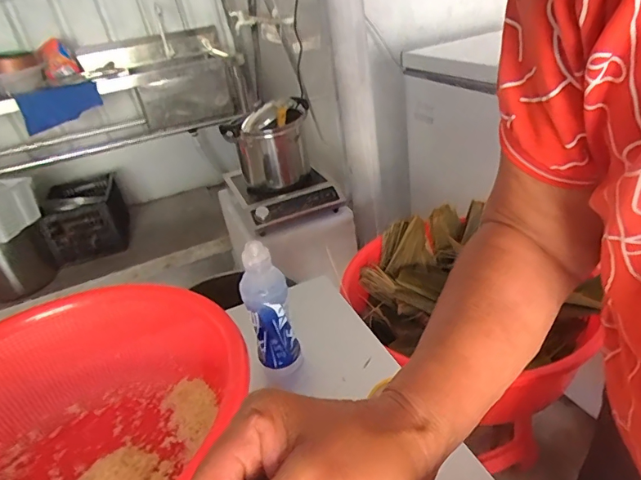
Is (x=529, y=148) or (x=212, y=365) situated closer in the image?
(x=529, y=148)

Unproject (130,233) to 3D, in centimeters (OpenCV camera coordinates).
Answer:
(-94.5, -3.4, 233.1)

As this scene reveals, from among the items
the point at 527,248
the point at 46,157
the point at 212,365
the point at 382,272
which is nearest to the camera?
the point at 527,248

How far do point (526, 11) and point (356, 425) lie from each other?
22.7 cm

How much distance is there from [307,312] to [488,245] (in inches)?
22.99

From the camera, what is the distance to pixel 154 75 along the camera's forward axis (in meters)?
2.295

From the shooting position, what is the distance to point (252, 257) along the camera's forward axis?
649 millimetres

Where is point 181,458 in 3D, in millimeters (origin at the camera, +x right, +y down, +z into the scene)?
(-186, 294, 624)

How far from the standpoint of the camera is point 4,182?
1902mm

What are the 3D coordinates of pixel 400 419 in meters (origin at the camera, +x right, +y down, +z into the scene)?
(0.037, 0.083, 0.209)

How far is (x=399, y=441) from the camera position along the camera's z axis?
0.643ft

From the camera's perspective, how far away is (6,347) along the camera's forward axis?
676mm

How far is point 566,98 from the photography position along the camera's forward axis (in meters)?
0.228

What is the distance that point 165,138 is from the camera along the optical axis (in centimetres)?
216.5

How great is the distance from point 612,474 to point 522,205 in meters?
0.404

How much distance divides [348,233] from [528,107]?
4.063ft

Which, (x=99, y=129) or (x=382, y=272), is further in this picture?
(x=99, y=129)

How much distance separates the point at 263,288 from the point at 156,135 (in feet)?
5.399

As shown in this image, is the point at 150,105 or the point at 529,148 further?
the point at 150,105

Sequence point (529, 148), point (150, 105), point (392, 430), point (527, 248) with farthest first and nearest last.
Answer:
1. point (150, 105)
2. point (527, 248)
3. point (529, 148)
4. point (392, 430)

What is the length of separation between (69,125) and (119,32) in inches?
26.90

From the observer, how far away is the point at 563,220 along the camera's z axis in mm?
288

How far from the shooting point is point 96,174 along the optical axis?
2489mm
